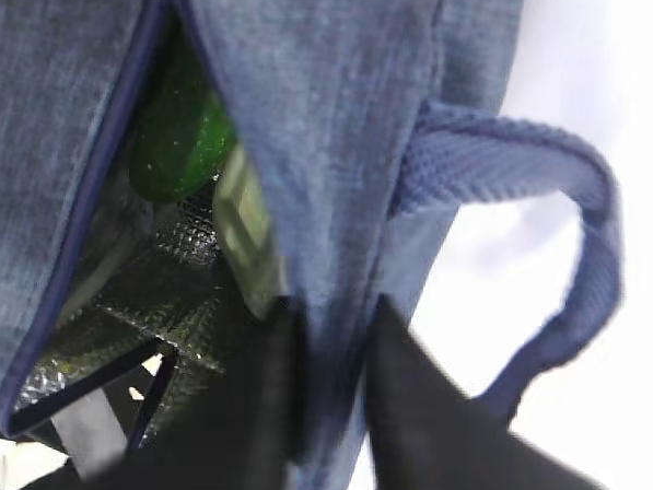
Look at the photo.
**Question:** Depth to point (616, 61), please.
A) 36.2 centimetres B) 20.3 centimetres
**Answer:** B

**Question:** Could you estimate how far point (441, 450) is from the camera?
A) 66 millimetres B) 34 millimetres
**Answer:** A

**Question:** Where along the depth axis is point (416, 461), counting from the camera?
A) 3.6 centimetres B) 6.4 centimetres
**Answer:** B

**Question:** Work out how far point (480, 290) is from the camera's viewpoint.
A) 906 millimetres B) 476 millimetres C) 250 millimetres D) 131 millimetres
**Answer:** C

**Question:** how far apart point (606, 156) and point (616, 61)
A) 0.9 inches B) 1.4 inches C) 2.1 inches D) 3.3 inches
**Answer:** B

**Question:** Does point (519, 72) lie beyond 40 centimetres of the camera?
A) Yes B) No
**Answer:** B

